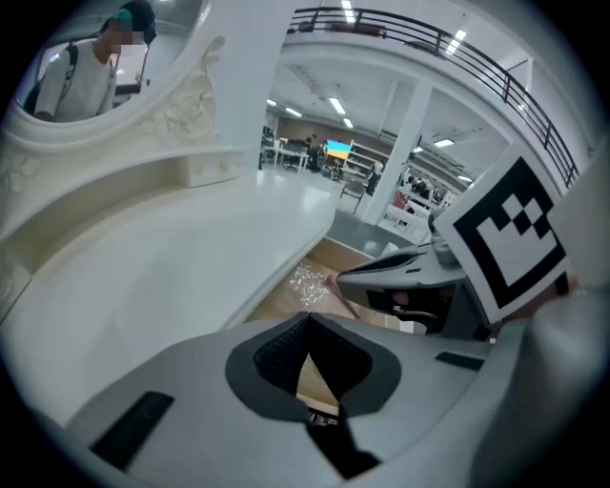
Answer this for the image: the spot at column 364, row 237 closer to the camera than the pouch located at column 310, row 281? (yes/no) no
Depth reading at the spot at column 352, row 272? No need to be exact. 16 cm
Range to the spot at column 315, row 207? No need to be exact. 34 cm
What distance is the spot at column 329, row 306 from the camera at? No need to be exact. 29 cm
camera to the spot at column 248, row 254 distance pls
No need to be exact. 17 cm
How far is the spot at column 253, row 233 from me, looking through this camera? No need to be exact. 20 cm
